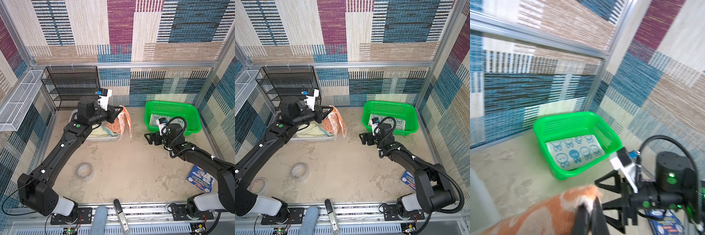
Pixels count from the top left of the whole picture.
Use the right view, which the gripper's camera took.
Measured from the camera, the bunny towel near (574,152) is 586 mm away.
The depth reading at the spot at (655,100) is 636 mm.
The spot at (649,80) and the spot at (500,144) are 696 mm apart.
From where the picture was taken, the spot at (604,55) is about 684 mm away.
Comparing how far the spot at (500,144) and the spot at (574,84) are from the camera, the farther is the spot at (574,84).
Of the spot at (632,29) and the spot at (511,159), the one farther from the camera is the spot at (632,29).
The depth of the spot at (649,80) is 630 mm.
